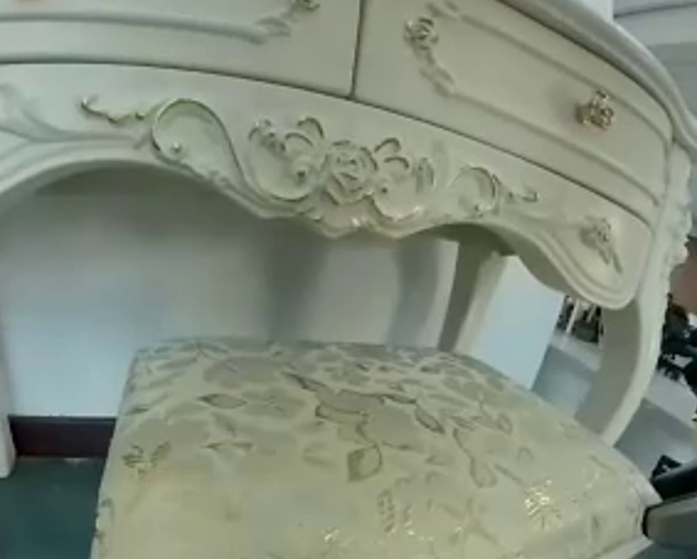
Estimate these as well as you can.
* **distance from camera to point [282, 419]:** 12.9 cm
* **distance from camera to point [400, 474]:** 11.8 cm
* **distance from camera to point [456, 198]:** 29.9 cm
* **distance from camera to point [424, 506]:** 10.9 cm
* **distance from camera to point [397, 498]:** 10.8 cm
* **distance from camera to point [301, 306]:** 74.2 cm
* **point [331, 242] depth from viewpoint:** 74.1 cm
